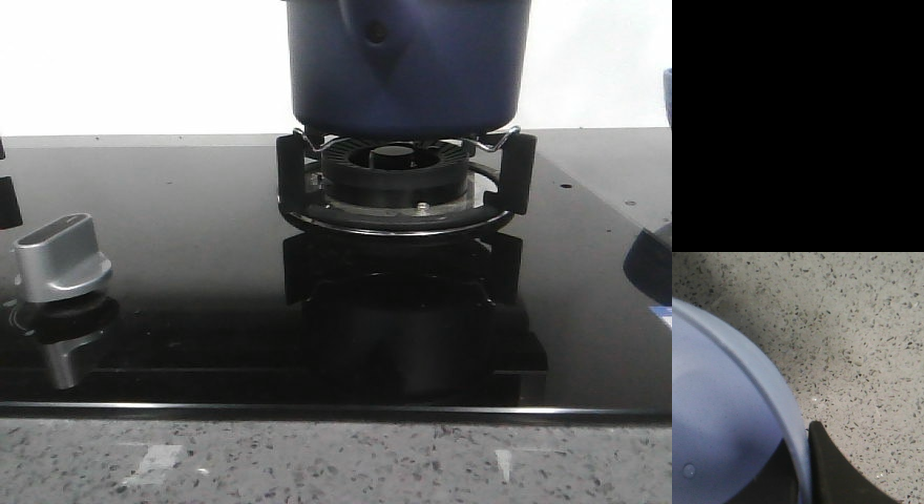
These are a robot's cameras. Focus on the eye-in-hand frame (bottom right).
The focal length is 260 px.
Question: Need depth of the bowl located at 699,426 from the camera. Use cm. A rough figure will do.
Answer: The bowl located at 699,426 sits about 15 cm away.

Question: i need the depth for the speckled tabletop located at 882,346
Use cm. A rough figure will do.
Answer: I'd say 16 cm.

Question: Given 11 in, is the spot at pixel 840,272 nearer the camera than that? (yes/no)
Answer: yes

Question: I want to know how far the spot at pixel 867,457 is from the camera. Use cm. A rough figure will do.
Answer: Somewhere near 18 cm.

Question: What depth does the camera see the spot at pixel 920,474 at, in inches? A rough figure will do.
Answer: I'd estimate 7 in.

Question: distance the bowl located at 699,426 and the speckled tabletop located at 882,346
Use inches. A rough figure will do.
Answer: The distance is about 5 in.

